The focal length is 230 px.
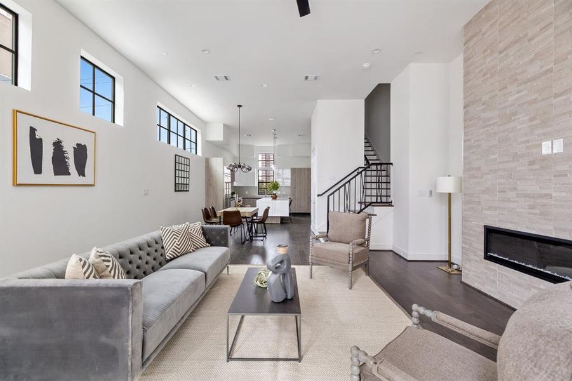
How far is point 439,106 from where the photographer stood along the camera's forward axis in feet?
13.8

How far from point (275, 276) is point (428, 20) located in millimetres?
3707

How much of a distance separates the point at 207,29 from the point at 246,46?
1.99 ft

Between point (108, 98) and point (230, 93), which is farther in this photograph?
point (230, 93)

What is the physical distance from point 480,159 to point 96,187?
206 inches

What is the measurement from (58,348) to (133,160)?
3560 millimetres

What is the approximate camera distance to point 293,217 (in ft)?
34.5

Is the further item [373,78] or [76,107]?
[373,78]

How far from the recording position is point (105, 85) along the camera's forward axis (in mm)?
3752

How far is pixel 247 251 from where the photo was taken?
191 inches

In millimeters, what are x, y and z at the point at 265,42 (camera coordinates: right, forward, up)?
(-314, 3496, 2212)

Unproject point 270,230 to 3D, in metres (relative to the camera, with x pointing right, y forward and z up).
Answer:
(-0.50, 7.38, -1.27)

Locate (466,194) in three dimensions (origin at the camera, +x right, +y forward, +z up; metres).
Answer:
(2.46, 3.18, -0.06)

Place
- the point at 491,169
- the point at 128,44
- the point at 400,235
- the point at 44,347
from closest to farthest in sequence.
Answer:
the point at 44,347
the point at 491,169
the point at 128,44
the point at 400,235

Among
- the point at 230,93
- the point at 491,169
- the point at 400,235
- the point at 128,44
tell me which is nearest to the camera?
the point at 491,169

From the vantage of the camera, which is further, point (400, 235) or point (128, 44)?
point (400, 235)

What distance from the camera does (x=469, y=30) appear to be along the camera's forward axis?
3111 mm

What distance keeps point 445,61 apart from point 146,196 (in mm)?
6100

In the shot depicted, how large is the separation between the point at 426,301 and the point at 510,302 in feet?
2.79

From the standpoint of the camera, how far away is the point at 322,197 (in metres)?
5.74

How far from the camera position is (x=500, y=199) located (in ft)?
8.78

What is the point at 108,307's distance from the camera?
1354mm

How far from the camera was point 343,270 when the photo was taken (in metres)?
3.60
